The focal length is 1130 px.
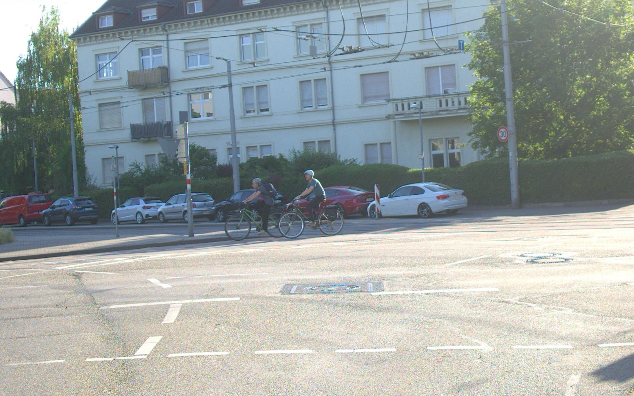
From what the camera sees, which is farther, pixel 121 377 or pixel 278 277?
pixel 278 277

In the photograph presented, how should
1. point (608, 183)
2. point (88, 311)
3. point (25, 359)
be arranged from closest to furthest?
point (25, 359), point (88, 311), point (608, 183)

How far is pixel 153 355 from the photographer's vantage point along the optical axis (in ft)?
31.6

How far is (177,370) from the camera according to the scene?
877 centimetres

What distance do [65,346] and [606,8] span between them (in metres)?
41.2

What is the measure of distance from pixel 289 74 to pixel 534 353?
6511 cm

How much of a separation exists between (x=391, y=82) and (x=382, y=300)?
5809 cm

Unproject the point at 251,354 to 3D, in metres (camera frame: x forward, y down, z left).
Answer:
(9.50, 1.34, 0.53)

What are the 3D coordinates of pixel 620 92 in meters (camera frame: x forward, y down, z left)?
(48.32, -4.32, -13.06)

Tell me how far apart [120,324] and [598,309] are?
195 inches

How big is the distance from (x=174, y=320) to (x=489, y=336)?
11.3 feet

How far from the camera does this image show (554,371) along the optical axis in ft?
28.0

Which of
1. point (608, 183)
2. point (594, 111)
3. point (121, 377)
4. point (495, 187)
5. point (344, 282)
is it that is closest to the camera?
point (121, 377)

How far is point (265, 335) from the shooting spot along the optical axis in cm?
1053

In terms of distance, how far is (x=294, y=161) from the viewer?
199ft

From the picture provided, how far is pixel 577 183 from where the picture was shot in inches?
1714

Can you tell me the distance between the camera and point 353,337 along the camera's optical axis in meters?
10.2

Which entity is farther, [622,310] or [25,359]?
[622,310]

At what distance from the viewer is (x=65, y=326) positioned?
461 inches

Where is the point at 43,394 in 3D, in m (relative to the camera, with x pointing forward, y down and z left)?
(8.10, 1.43, 1.94)

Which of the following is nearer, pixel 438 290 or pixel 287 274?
pixel 438 290

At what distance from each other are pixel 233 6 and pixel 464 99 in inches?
745

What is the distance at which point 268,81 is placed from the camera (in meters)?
74.5
